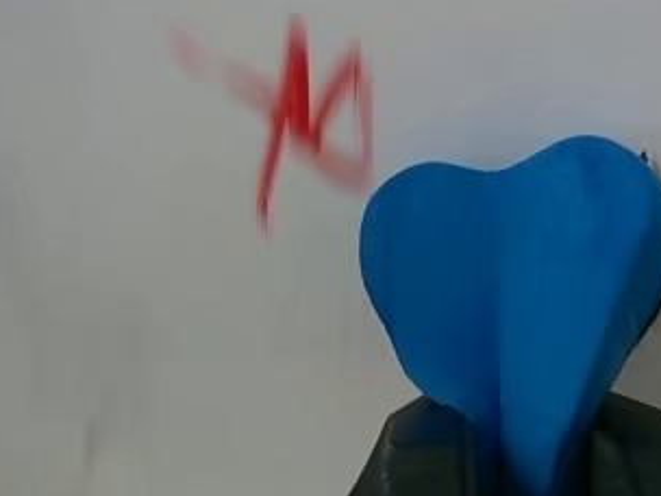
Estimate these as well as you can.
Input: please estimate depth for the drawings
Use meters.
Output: 0.111
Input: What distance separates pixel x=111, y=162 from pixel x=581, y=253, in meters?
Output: 0.066
